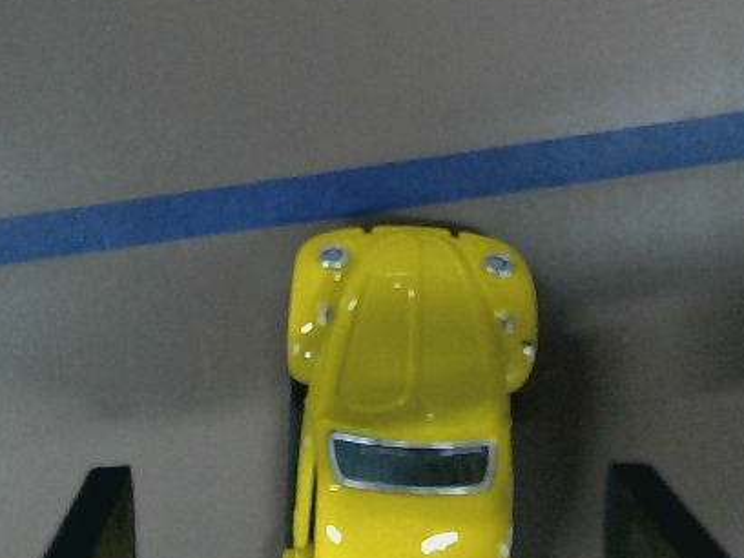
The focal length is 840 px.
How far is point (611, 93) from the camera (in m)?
0.177
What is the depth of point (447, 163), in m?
0.180
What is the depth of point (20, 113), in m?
0.181
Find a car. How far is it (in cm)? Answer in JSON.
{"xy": [411, 318], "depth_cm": 16.0}
